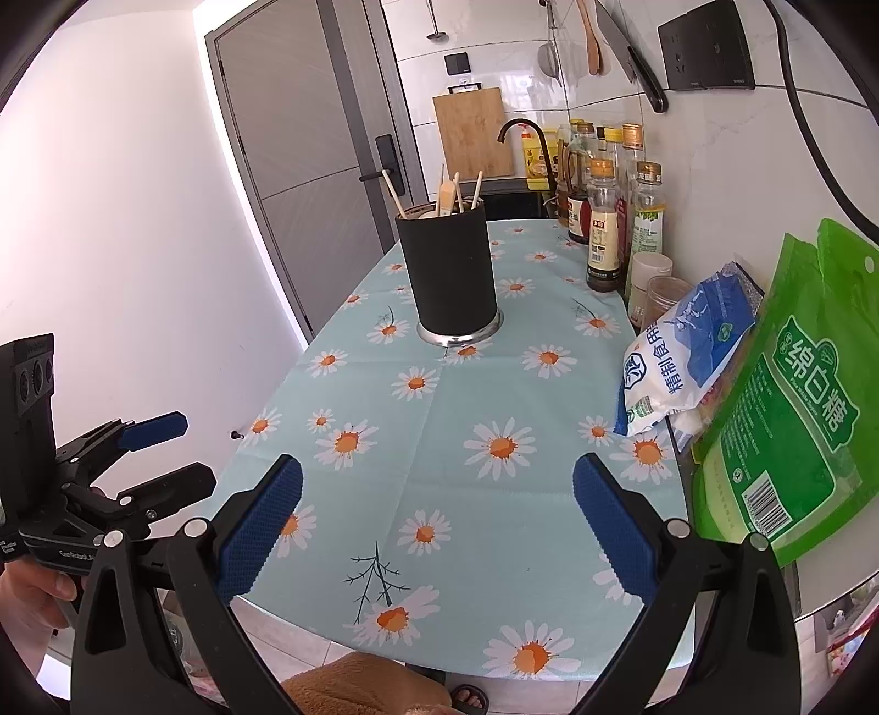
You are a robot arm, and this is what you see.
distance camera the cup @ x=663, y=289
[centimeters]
That's 29 centimeters.
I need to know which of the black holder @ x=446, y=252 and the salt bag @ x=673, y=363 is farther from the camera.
Farther: the black holder
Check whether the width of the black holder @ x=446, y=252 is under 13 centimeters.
Yes
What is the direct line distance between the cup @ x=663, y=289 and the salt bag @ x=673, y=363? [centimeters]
Somewhere around 9 centimeters.
